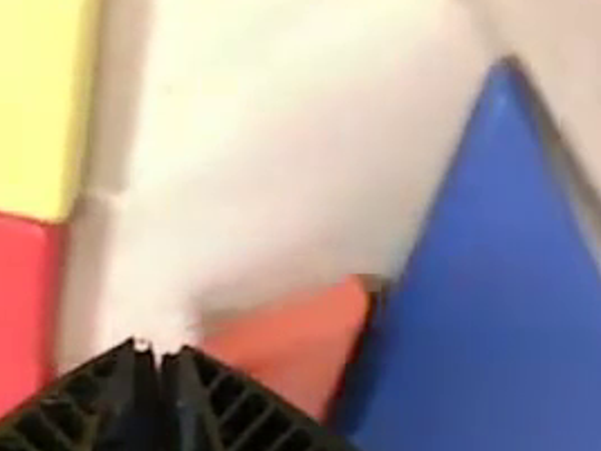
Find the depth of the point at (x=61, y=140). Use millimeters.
110

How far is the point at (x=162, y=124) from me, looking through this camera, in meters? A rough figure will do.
0.11

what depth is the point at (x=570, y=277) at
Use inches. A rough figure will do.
4

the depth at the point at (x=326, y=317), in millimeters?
122

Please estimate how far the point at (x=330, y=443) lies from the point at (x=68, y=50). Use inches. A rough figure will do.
2

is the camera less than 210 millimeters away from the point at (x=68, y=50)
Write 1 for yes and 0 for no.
1

